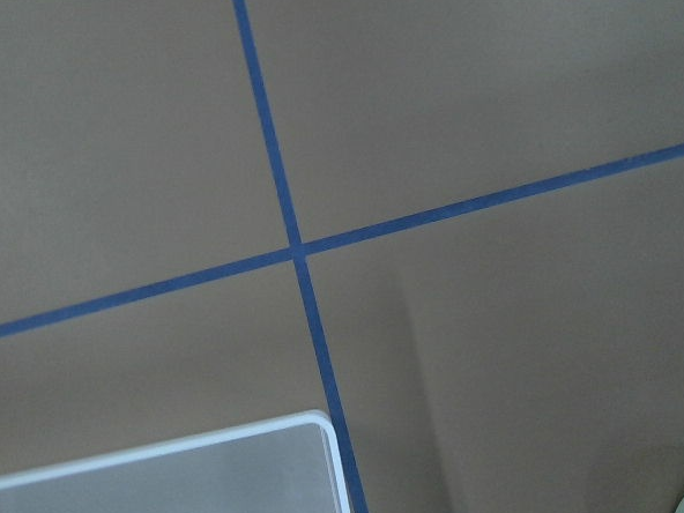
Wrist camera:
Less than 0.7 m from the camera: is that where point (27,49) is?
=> Yes
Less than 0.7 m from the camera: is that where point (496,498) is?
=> Yes
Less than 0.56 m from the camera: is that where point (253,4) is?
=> Yes
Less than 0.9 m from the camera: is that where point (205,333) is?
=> Yes
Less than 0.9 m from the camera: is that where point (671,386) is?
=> Yes
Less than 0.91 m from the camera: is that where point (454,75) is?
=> Yes
